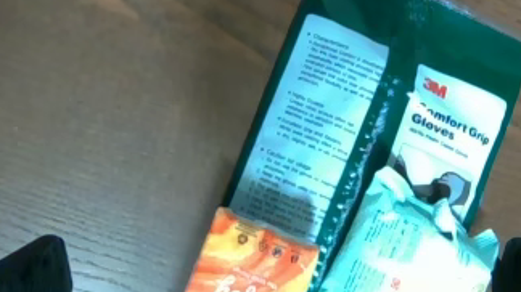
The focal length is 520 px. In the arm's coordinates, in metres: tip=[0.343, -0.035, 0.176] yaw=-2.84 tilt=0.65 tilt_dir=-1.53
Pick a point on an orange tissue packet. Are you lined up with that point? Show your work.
Orange tissue packet: pixel (254, 265)
Spot straight below the gripper: (207, 203)
Offset right in the image ~ 0.019 m
Offset up in the image ~ -0.025 m
Image right, in the arm's axes = (cos(yaw), sin(yaw)) = (cos(-2.84), sin(-2.84)) = (-0.955, -0.297)
Image up, in the arm's axes = (-sin(yaw), cos(yaw)) = (0.297, -0.955)
Move = offset right * image right + offset up * image up = 0.019 * (-0.955, -0.297) + (-0.025) * (0.297, -0.955) = (-0.026, 0.018) m
Goal = tip + move = (0.343, -0.035) + (-0.026, 0.018) = (0.317, -0.017) m
Length of the move = sqrt((-0.026)**2 + 0.018**2) = 0.032 m
Lined up (within 0.02 m)? 0.032 >= 0.02, so no
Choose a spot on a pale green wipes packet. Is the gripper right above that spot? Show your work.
Pale green wipes packet: pixel (406, 284)
Spot straight below the gripper: (207, 203)
Offset right in the image ~ 0.093 m
Offset up in the image ~ -0.035 m
Image right, in the arm's axes = (cos(yaw), sin(yaw)) = (cos(-2.84), sin(-2.84)) = (-0.955, -0.297)
Image up, in the arm's axes = (-sin(yaw), cos(yaw)) = (0.297, -0.955)
Move = offset right * image right + offset up * image up = 0.093 * (-0.955, -0.297) + (-0.035) * (0.297, -0.955) = (-0.099, 0.006) m
Goal = tip + move = (0.343, -0.035) + (-0.099, 0.006) = (0.244, -0.029) m
Length of the move = sqrt((-0.099)**2 + 0.006**2) = 0.099 m
Lined up (within 0.02 m)? 0.099 >= 0.02, so no
